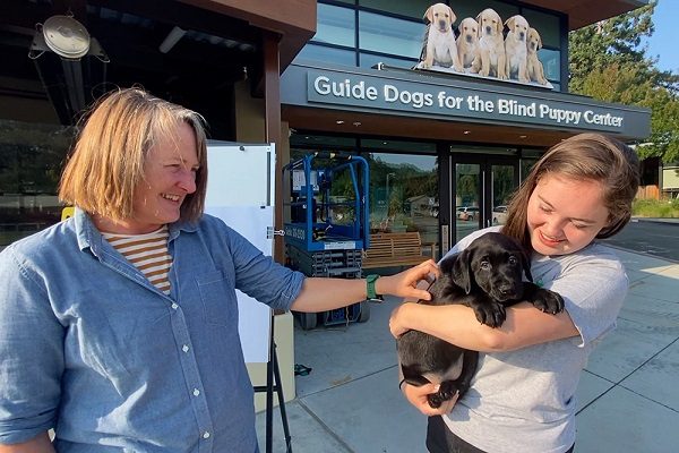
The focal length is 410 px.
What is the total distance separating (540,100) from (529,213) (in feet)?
22.5

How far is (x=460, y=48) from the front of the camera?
7.65 meters

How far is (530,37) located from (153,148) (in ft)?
30.2

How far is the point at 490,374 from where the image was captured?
1218 millimetres

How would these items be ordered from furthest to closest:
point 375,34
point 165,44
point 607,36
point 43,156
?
point 607,36 → point 375,34 → point 43,156 → point 165,44

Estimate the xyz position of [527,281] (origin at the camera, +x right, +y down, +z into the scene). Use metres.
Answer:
(0.60, 0.18, 1.30)

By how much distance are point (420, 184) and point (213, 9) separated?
654 cm

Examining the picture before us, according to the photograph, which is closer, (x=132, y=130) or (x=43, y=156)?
(x=132, y=130)

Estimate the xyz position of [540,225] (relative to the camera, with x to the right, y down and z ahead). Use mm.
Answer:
(608, -2, 1228)

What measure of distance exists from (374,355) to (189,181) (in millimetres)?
3702

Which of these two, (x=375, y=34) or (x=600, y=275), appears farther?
(x=375, y=34)

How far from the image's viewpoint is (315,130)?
7.60 m

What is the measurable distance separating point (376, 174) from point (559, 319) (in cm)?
749

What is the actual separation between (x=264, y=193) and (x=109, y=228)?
1.66 meters

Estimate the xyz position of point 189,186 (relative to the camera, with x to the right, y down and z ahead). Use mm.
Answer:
(-425, -114, 1149)

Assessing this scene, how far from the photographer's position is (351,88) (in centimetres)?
557

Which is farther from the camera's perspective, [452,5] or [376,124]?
[452,5]

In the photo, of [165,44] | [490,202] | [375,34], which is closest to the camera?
[165,44]

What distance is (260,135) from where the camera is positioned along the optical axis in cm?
605

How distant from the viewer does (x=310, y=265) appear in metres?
5.35

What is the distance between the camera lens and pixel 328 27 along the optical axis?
7.32 metres

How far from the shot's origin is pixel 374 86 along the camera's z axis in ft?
18.8

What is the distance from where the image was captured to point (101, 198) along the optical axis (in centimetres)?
101
